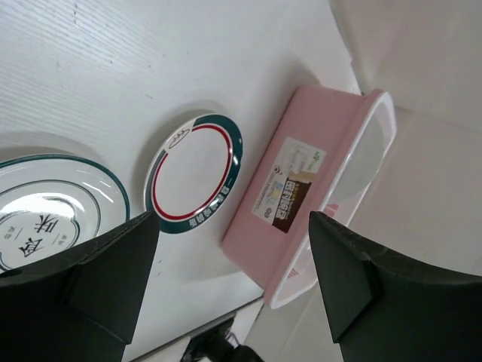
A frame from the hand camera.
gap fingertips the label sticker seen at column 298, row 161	36.3 cm
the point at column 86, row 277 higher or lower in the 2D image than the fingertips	lower
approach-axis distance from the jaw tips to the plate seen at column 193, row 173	18.7 cm
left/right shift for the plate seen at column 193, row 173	6.2 cm left
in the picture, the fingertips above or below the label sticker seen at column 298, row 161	below
